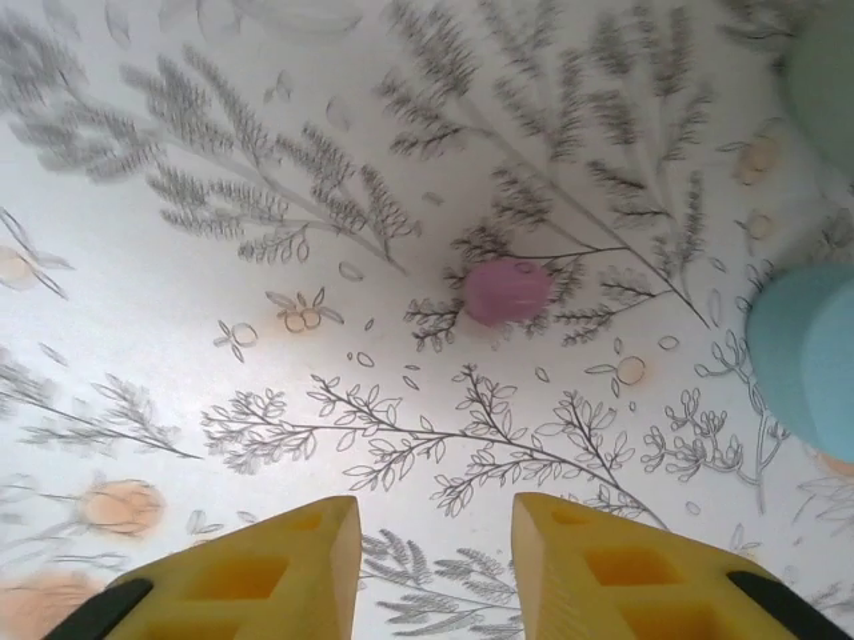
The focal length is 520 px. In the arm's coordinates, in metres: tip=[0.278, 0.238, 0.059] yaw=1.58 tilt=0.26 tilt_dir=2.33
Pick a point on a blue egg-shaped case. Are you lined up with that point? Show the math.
Blue egg-shaped case: pixel (807, 354)
Going straight down, the gripper lands at: (397, 403)
Error right in the image ≈ 0.106 m
Error up in the image ≈ 0.013 m
Image right, in the arm's axes = (cos(yaw), sin(yaw)) = (cos(1.58), sin(1.58)) = (-0.009, 1.000)
Image up, in the arm's axes = (-sin(yaw), cos(yaw)) = (-1.000, -0.009)
Move = error right · image right + error up · image up = 0.106 · (-0.009, 1.000) + 0.013 · (-1.000, -0.009) = (-0.014, 0.106) m
Goal = tip + move = (0.278, 0.238) + (-0.014, 0.106) = (0.264, 0.344) m
Distance to move = √((-0.014)² + 0.106²) = 0.107 m
Lined up (within 0.02 m)? 0.107 ≥ 0.02, so no
